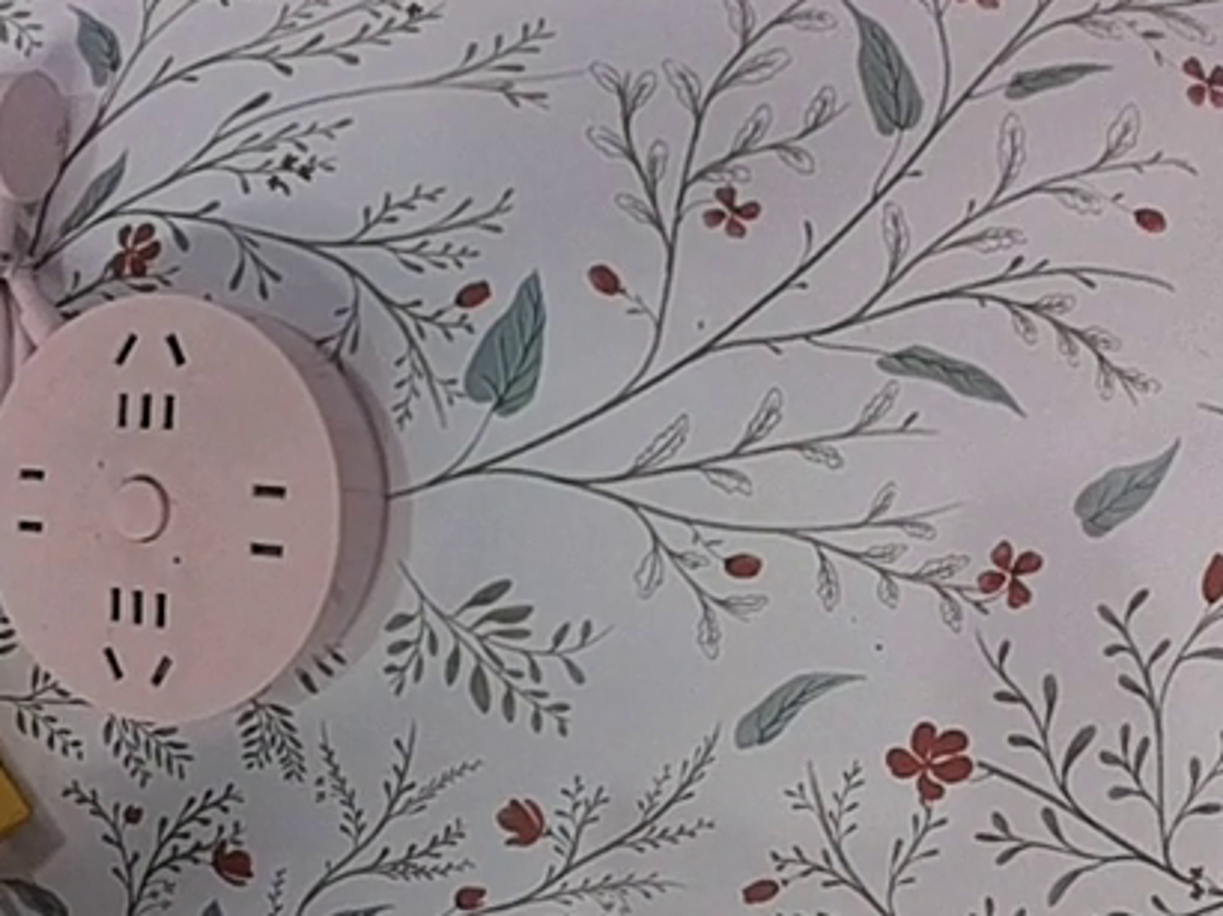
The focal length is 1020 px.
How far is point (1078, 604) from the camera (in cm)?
20.4
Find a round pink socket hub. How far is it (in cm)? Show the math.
Pixel: (180, 505)
Edge pixels: (141, 719), (224, 304)
Span in the image = sqrt((224 - 141)^2 + (719 - 304)^2) = 423 px
True span: about 9.8 cm
Distance = focal length * true span / span in the image = 1020 * 9.8 / 423 = 23.6 cm
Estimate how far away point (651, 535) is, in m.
0.227
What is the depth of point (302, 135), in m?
0.239
